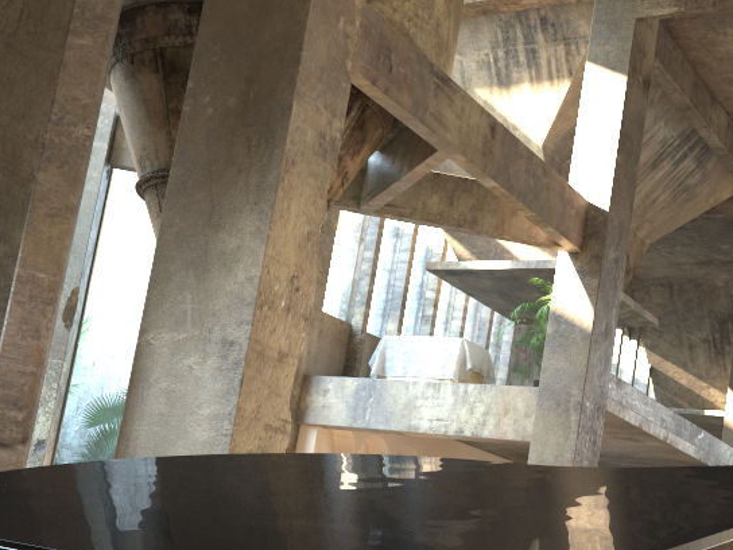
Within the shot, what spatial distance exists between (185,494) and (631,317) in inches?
725

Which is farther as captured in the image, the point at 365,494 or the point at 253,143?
the point at 253,143

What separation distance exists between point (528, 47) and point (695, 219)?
267 inches

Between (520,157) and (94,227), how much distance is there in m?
5.15

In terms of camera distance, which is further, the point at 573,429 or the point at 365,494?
the point at 573,429

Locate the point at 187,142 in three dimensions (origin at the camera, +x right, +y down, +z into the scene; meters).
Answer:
(-1.35, -0.99, 9.15)

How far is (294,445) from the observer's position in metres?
17.0

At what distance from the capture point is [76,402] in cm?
5357

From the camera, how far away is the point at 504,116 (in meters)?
17.6

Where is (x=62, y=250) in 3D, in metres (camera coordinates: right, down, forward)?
(-2.21, -0.17, 8.73)

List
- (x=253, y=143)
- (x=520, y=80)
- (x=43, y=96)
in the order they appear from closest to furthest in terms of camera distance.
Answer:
(x=253, y=143)
(x=43, y=96)
(x=520, y=80)

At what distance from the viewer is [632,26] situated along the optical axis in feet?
50.6

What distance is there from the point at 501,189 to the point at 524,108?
462 cm

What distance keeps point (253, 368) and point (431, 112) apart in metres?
4.50

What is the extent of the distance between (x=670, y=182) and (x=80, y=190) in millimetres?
13243

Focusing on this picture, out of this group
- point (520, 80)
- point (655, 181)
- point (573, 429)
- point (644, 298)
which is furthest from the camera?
point (644, 298)

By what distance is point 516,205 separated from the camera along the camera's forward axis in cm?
1355

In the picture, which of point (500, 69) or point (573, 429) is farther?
point (500, 69)

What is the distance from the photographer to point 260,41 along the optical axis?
9032mm

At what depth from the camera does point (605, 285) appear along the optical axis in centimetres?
1472

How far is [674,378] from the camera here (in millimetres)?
27849

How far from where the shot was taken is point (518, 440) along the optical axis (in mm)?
14941

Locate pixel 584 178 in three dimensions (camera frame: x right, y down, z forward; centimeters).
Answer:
(275, -120, 1513)
